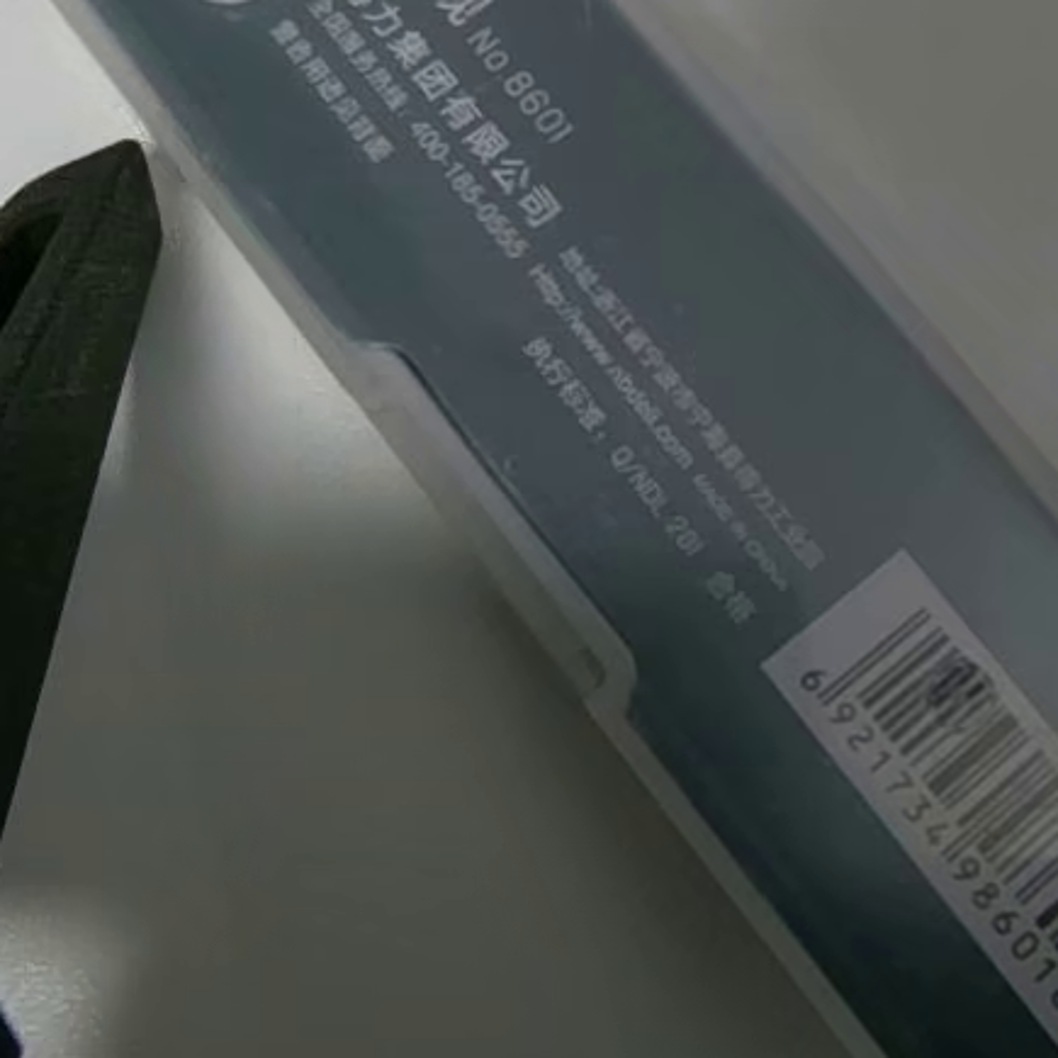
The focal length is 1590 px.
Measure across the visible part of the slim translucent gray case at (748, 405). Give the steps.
Real size ≈ 3.3 cm
Endpoints: (512, 590), (893, 292)
Apparent size = √((893 − 512)² + (590 − 292)²) = 484 px
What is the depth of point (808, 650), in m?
0.10
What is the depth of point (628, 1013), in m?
0.12
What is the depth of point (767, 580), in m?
0.10
